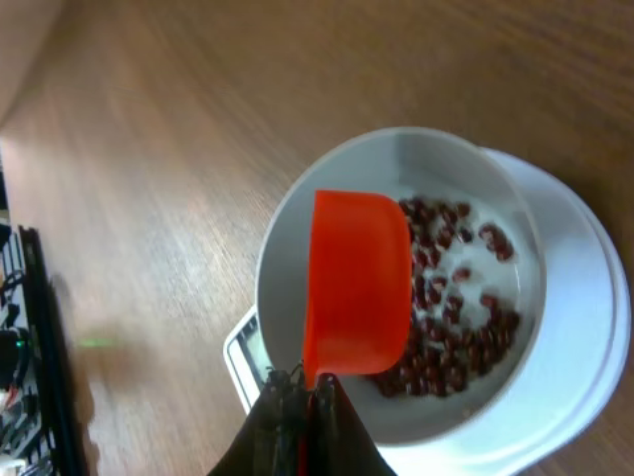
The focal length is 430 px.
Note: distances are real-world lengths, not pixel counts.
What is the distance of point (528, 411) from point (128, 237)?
393mm

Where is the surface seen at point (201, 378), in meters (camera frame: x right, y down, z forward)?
(-0.090, 0.109, 0.330)

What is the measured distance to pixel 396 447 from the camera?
0.14 meters

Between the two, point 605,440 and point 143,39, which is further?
point 143,39

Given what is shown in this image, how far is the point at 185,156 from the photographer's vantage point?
1.341ft

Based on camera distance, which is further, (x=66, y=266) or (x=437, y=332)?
(x=66, y=266)

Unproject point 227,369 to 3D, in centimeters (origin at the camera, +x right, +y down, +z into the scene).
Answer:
(-6.6, 9.7, 31.6)

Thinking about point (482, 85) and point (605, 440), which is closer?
point (605, 440)

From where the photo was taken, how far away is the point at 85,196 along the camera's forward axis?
519mm

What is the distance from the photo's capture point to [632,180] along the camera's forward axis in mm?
195

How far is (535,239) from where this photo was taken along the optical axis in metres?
0.13

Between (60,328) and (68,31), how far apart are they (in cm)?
50.2

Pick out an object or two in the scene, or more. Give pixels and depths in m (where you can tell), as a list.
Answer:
- dark rack [35, 344]: 0.460 m
- orange scoop [353, 286]

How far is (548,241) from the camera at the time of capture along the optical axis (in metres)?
0.17

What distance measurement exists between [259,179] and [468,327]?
0.696ft

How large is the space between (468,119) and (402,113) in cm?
4.5

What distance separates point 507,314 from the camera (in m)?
0.17

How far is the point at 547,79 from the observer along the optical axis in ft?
0.74
